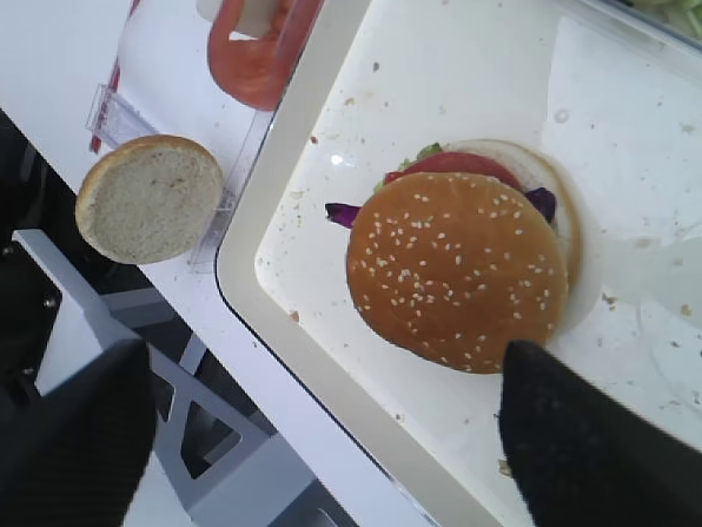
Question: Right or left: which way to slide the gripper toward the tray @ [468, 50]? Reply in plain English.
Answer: The tray @ [468, 50] lies to the gripper's right.

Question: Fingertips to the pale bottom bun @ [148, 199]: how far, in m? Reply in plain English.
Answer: Distance from the claw tips to the pale bottom bun @ [148, 199] is estimated at 0.241 m.

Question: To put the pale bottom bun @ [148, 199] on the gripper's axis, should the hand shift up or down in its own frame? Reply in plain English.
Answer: To aim directly at the pale bottom bun @ [148, 199], the end effector must shift, in its own frame, down.

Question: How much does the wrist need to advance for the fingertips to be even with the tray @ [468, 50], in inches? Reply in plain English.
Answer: The axial distance from the jaws to the tray @ [468, 50] is 7.1 in.

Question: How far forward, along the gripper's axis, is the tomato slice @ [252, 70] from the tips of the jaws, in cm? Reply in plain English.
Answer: The fingertips would draw level with the tomato slice @ [252, 70] after a forward move of 22.3 cm.

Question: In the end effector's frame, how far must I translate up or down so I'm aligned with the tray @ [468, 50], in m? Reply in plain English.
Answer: In the gripper's own frame, the vertical correction needed to align with the tray @ [468, 50] is 0.052 m up.

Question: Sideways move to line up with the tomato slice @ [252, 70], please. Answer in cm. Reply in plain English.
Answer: To line the gripper up with the tomato slice @ [252, 70], it needs to move 3.9 cm to the left.

